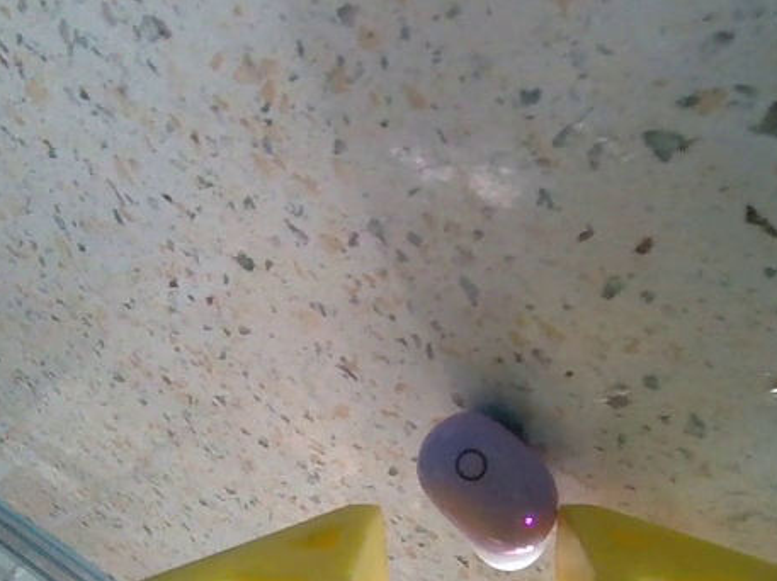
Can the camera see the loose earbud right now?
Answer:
yes
